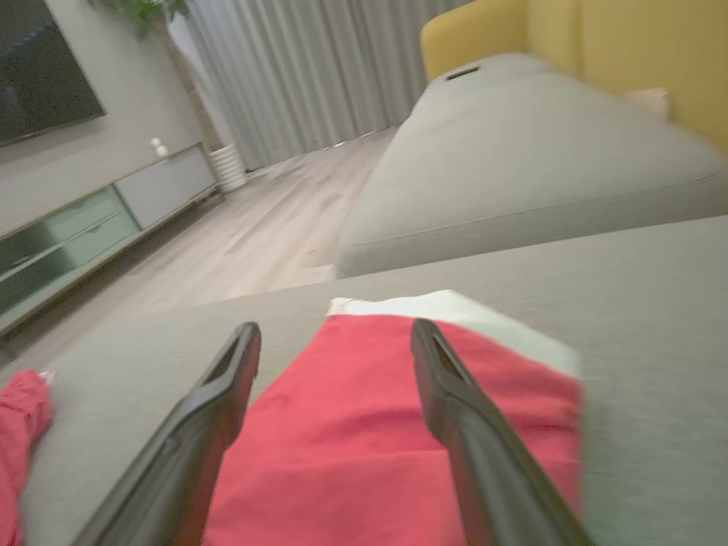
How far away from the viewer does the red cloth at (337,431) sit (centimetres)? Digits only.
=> 16.4
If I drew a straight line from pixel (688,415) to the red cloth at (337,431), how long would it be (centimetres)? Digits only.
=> 16.2
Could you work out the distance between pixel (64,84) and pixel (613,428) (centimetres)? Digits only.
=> 311.8
